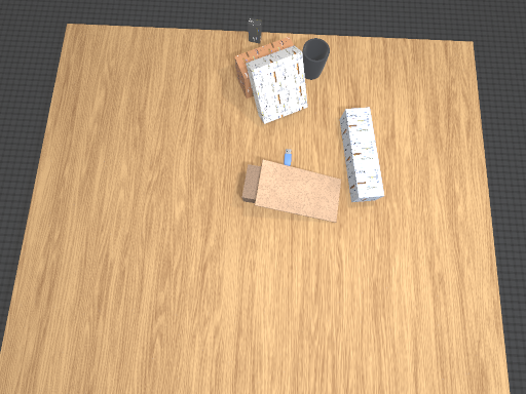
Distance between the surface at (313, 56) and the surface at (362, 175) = 319 millimeters
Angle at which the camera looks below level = 79 deg
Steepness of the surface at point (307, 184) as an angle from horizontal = 16 deg
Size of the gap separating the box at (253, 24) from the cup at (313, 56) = 115 millimeters
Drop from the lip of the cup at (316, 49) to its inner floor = 67 millimeters
